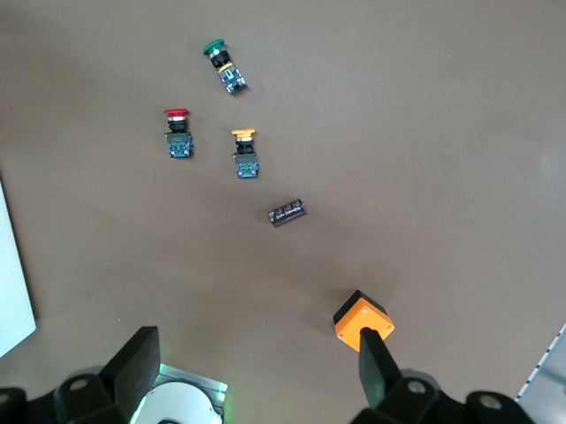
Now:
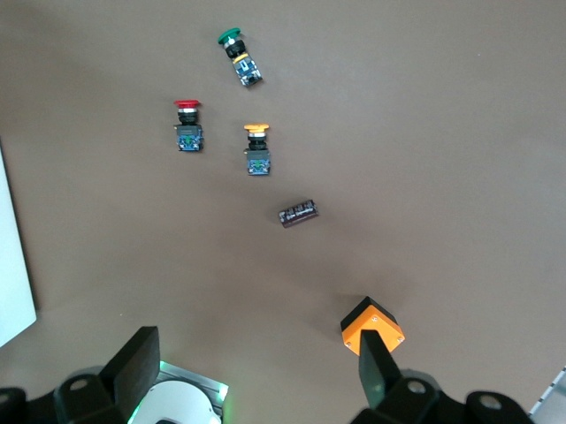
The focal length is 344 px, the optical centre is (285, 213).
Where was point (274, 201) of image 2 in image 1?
[263, 202]
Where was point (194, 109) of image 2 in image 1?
[183, 117]
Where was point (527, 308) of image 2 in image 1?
[510, 294]
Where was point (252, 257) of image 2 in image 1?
[245, 257]
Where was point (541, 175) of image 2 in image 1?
[514, 166]
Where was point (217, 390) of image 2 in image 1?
[216, 390]
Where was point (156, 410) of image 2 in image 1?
[158, 411]
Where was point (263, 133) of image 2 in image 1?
[250, 138]
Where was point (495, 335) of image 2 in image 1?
[481, 321]
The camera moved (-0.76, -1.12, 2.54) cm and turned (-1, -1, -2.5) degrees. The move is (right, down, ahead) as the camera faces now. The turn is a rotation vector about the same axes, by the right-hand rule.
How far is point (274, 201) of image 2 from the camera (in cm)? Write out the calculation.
Same point in image 1: (263, 202)
Lens distortion: small
Corrected for the turn = (263, 202) rotated by (1, 1, 2.5) degrees = (270, 195)
Disparity in y = 195 - 201 = -6 px, too small to triangulate
Estimated depth: about 58.5 cm
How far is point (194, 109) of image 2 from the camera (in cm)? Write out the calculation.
Same point in image 1: (183, 117)
Lens distortion: small
Corrected for the turn = (183, 117) rotated by (1, 1, 2.5) degrees = (193, 107)
Disparity in y = 107 - 109 = -2 px, too small to triangulate
Estimated depth: about 52.5 cm
